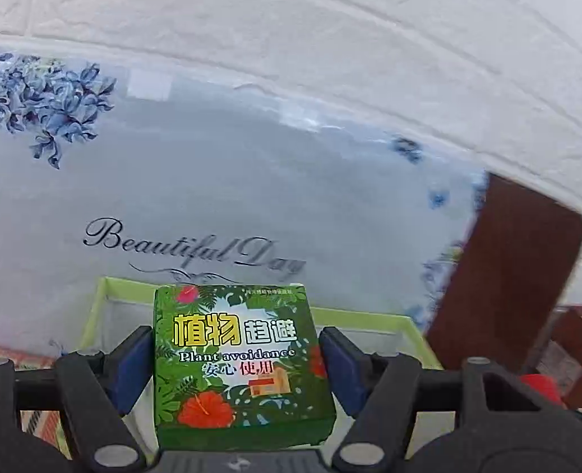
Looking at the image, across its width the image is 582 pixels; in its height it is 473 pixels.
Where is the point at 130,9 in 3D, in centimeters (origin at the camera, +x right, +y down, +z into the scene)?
(-10.6, -15.8, 24.2)

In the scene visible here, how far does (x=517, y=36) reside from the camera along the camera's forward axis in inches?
12.30

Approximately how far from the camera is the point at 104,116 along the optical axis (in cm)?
24.8

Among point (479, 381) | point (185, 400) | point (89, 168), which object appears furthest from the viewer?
point (89, 168)

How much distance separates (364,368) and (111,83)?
235 millimetres

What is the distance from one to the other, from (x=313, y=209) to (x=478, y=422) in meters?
0.252

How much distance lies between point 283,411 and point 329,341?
2.8cm

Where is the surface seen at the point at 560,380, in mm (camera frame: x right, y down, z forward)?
(375, 193, 458)

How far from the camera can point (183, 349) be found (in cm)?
12.7

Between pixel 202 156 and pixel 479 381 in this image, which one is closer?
pixel 479 381

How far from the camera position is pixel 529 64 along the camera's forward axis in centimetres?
32.7

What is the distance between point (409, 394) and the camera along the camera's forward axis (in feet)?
0.270

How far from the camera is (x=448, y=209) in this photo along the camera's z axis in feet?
1.128

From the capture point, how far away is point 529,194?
364 mm

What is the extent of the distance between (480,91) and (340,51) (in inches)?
5.42

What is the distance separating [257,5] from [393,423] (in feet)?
0.911

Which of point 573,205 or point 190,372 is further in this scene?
point 573,205

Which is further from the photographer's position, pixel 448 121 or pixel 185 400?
pixel 448 121

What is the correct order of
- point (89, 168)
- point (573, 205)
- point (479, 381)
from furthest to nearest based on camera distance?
point (573, 205), point (89, 168), point (479, 381)

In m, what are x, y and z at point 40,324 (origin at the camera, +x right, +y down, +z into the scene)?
(-0.211, 0.076, 0.303)

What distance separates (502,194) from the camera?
0.354 m

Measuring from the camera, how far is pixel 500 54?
0.317 meters

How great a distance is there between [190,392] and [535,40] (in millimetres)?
408
